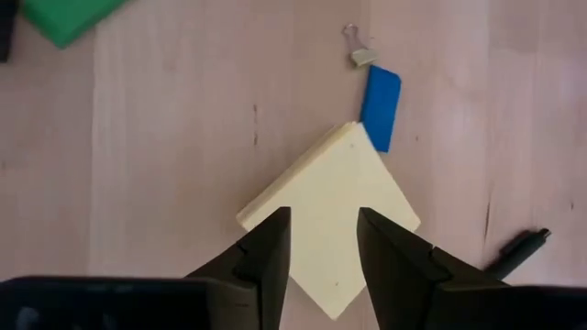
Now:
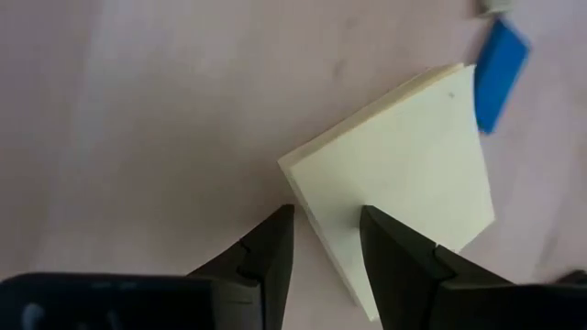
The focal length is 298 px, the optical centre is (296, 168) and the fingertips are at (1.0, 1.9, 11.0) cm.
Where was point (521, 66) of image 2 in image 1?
[399, 95]
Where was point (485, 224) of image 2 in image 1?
[415, 226]
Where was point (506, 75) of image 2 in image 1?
[388, 104]
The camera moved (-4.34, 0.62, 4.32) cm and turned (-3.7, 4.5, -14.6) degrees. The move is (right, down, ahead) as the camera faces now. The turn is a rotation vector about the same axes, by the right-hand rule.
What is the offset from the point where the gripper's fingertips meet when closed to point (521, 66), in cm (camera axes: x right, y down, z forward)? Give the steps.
In image 1: (399, 95)
Lens distortion: small
Without the rotation = (399, 95) rotated by (3.7, -4.5, 14.6) degrees = (392, 102)
Shift in x = 392 - 521 = -129 px
Pixels from centre = 392 - 296 = 96 px
Depth = (focal length × move right - pixels from centre × move ahead) / shift = (298 × (-4.34) - 96 × 4.32) / (-129) = (-1293.32 - 414.72) / (-129) = -1708.04 / (-129) = 13.2 cm
Right of the camera ≈ 10.1 cm
Down from the camera ≈ -4.6 cm
Offset = (right, down, depth) - fingertips = (10.1, -4.6, 13.2) - (1.0, 1.9, 11.0) = (9.1, -6.5, 2.2) cm
Would closing now pinch that exact spot? no
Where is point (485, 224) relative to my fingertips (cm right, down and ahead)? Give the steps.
In image 1: (415, 226)
Lens distortion: small
Without the rotation = (415, 226) rotated by (3.7, -4.5, 14.6) degrees = (372, 229)
Shift in x = 372 - 485 = -113 px
Pixels from centre = 372 - 296 = 76 px
Depth = (focal length × move right - pixels from centre × move ahead) / shift = (298 × (-4.34) - 76 × 4.32) / (-113) = (-1293.32 - 328.32) / (-113) = -1621.64 / (-113) = 14.4 cm
Right of the camera = (x - centre x) × depth / focal length = (485 - 296) × 14.4 / 298 = 9.1 cm
Down from the camera = (y - centre y) × depth / focal length = (224 - 168) × 14.4 / 298 = 2.7 cm
Offset = (right, down, depth) - fingertips = (9.1, 2.7, 14.4) - (1.0, 1.9, 11.0) = (8.1, 0.8, 3.4) cm
Would closing now pinch that exact spot? no
